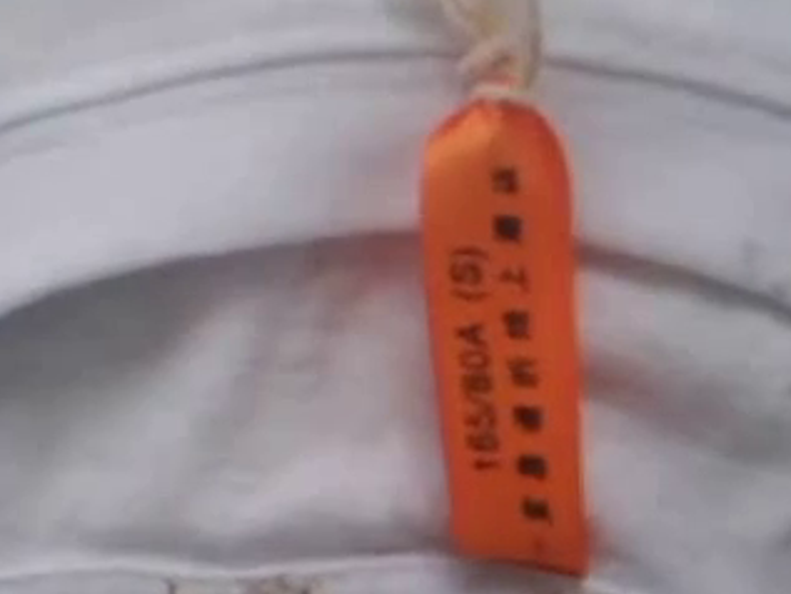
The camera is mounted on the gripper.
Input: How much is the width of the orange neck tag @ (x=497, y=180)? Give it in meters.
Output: About 0.014 m.
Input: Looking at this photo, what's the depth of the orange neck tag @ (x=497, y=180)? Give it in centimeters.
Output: Depth: 11.7 cm.
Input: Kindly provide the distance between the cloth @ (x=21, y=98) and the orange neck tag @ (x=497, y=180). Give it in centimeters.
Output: About 5.0 cm apart.
